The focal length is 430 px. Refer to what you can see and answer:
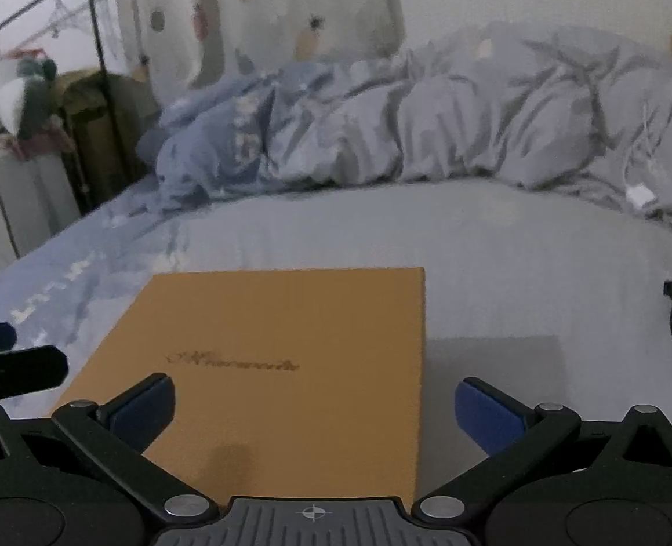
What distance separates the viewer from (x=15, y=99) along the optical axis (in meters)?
0.961

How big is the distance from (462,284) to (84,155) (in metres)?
1.552

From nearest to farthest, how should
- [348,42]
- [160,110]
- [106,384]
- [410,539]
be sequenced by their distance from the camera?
[410,539] < [106,384] < [348,42] < [160,110]

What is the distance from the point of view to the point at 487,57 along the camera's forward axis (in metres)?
0.995

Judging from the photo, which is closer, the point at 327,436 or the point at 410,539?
the point at 410,539

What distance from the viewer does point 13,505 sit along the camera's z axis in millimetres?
44

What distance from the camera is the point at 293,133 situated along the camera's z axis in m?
1.041

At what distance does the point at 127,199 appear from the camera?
4.007ft

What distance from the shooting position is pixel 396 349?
0.316 meters

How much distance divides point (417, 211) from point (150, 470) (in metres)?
0.799

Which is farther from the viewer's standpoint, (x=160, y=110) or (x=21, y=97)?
(x=160, y=110)

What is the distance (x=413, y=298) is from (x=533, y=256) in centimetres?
35.5

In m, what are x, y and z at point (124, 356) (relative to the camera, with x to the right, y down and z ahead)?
(-0.184, 0.073, 0.345)

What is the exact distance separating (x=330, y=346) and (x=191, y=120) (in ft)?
4.017

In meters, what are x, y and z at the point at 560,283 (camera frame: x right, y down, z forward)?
(0.313, 0.015, 0.550)

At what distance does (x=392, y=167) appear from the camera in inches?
38.07

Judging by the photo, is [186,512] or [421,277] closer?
[186,512]

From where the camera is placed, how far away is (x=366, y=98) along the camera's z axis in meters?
1.028

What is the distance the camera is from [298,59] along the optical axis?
1400 mm

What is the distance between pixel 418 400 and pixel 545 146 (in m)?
0.764

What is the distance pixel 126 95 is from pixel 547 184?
1640 millimetres

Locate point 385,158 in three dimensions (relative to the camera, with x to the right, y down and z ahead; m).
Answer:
(0.112, -0.258, 0.958)

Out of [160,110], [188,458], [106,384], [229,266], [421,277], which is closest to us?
[188,458]
